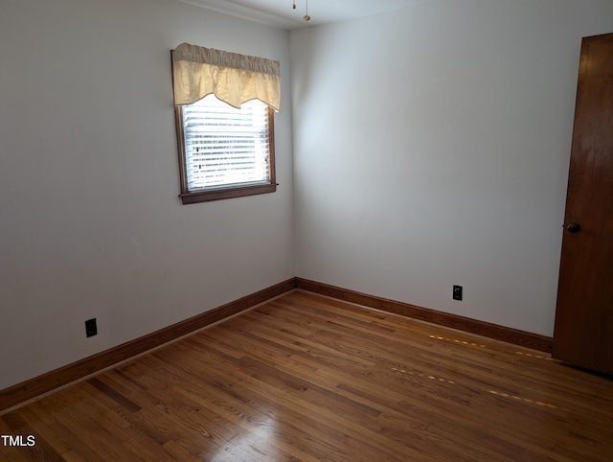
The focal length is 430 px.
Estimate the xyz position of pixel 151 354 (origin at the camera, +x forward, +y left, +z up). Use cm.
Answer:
(306, 110, -88)

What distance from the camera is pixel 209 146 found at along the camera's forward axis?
3.35 meters

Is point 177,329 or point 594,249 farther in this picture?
point 177,329

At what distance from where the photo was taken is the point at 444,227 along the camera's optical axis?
10.9 ft

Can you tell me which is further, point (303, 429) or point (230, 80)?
point (230, 80)

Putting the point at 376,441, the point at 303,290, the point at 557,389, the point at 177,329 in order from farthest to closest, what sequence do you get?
the point at 303,290 > the point at 177,329 > the point at 557,389 > the point at 376,441

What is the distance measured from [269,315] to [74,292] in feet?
5.22

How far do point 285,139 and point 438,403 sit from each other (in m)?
2.62

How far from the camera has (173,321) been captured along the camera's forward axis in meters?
3.27

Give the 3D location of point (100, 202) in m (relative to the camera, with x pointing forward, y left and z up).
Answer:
(2.72, 1.30, 0.18)

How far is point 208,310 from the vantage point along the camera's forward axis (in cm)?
352

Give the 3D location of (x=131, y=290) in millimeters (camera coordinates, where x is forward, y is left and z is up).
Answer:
(2969, 1208, -414)

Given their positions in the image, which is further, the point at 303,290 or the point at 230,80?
the point at 303,290

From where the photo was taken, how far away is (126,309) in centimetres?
296

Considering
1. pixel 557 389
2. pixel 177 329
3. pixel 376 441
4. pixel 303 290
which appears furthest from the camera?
pixel 303 290

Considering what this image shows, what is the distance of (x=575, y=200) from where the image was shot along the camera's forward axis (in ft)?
8.56

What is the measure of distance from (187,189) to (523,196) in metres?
2.40

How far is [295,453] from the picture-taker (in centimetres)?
207

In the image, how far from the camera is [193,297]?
340 centimetres

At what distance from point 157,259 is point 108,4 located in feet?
5.47

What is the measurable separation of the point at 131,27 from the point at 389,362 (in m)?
2.78

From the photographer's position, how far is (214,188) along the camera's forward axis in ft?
11.2

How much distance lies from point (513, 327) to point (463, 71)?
1876 millimetres
